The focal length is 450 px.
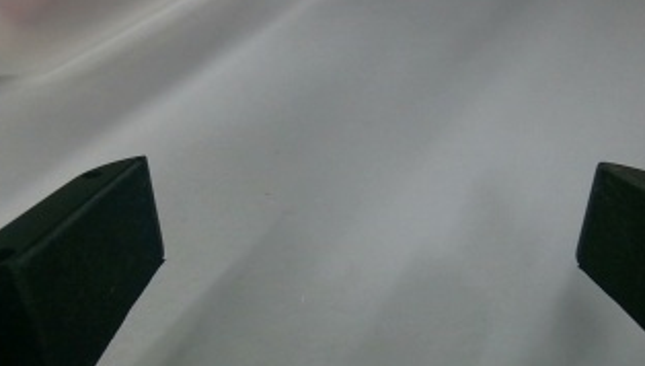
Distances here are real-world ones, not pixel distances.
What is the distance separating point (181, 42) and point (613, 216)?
6.00 inches

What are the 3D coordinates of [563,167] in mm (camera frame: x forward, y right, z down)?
(135, 75, -5)

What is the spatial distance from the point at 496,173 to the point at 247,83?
89mm

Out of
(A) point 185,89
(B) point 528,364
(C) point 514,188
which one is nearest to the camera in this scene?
(B) point 528,364

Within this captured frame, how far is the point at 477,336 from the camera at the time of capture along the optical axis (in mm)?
113

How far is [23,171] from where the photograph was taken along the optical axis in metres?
0.146

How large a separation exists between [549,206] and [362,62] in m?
0.080

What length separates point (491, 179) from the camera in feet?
0.442

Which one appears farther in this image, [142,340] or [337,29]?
[337,29]

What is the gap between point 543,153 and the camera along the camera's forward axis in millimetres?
139

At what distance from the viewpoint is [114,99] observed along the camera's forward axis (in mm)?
158

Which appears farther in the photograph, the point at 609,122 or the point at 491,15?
the point at 491,15

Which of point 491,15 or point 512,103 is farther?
point 491,15

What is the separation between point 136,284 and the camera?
0.271ft

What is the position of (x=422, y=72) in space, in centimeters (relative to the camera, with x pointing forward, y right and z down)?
(15.8, 3.6, -3.9)

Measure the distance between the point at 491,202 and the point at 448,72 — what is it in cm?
5.2

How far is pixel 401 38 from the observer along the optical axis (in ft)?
0.546

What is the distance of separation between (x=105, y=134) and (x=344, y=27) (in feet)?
0.306

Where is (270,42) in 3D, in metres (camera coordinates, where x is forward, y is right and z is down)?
(0.169, -0.019, -0.053)

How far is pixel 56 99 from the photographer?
0.160m

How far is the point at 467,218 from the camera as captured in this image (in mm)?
129

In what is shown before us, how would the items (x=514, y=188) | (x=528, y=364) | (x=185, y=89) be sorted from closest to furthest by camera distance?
(x=528, y=364) < (x=514, y=188) < (x=185, y=89)

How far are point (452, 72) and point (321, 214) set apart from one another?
7.2 cm
